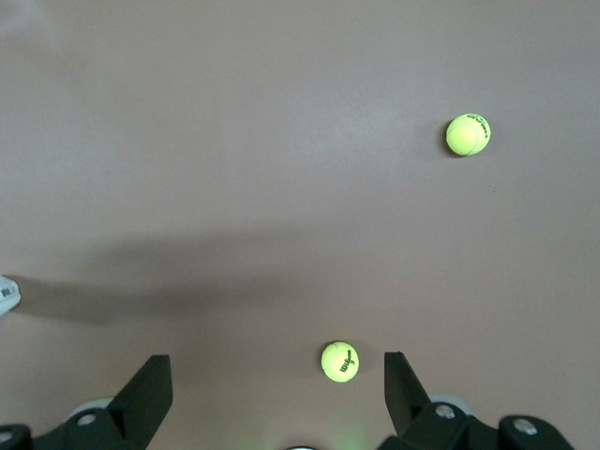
1. For my lab report, what is the width of the ball seen at (x=338, y=358)? Answer in a sentence.
It's about 6.5 cm across.
2. So how far away from us is the ball seen at (x=338, y=358) in this picture? Answer in a sentence.
The camera is 64.1 cm from the ball seen at (x=338, y=358).
